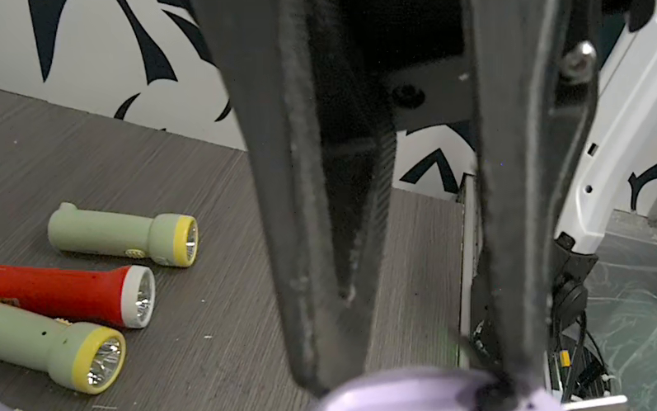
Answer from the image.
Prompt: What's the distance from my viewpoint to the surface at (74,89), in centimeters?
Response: around 84.3 cm

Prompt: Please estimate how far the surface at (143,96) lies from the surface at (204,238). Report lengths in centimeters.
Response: around 30.5 cm

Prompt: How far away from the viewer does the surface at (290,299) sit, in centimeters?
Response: around 8.4 cm

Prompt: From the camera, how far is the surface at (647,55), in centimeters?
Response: around 36.5 cm

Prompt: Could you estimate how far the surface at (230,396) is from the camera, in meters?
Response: around 0.446 m

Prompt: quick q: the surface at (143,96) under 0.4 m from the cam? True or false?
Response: false

